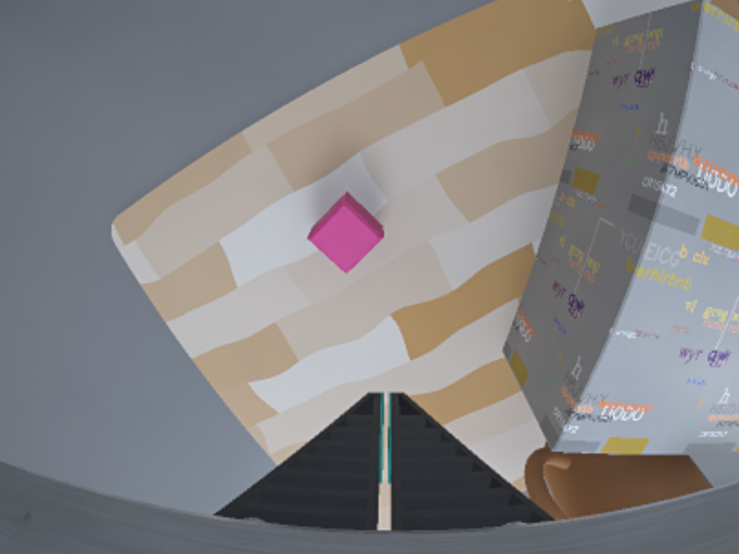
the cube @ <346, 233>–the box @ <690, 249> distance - 13.0 centimetres
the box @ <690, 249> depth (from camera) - 12.3 centimetres
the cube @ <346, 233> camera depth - 18.2 centimetres
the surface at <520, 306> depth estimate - 21.5 centimetres
